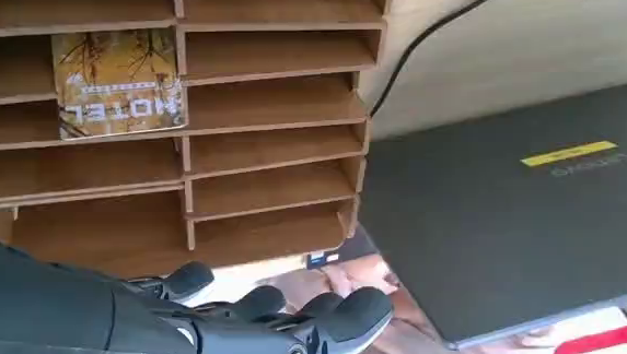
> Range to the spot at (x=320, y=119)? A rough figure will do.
26 centimetres
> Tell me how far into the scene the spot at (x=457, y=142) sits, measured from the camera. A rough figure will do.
43 centimetres
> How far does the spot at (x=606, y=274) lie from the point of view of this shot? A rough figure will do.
27 centimetres
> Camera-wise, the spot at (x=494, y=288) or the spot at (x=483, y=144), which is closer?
The spot at (x=494, y=288)
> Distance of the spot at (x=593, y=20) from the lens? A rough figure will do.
43 centimetres
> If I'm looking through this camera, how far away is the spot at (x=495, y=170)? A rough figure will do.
38 centimetres
